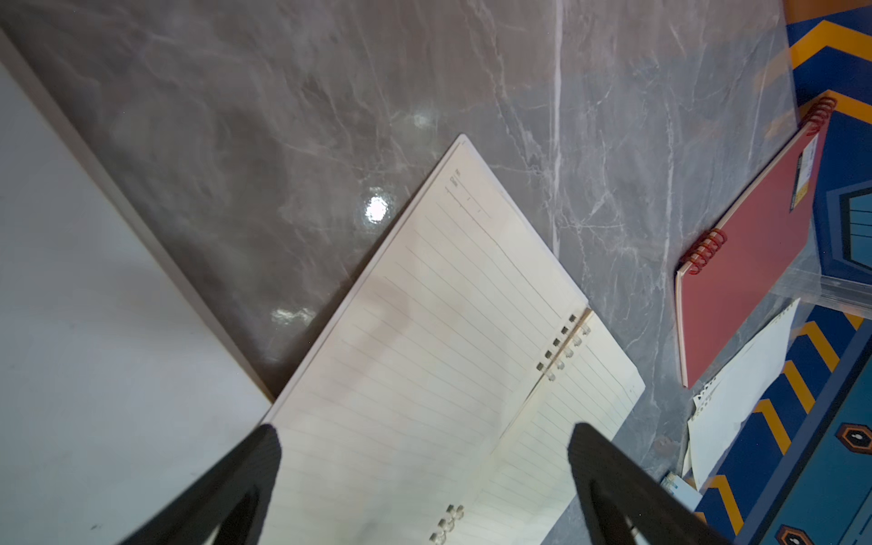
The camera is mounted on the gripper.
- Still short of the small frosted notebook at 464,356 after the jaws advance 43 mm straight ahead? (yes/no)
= Yes
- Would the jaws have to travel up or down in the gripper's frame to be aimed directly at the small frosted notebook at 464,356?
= Down
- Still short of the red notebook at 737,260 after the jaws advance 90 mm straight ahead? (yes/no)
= Yes
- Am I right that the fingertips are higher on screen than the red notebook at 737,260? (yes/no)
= No
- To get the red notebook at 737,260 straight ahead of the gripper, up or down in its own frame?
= Down
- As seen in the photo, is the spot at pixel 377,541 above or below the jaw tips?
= Below
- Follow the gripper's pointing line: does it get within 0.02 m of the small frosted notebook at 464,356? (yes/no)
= No
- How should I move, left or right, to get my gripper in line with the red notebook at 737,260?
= right
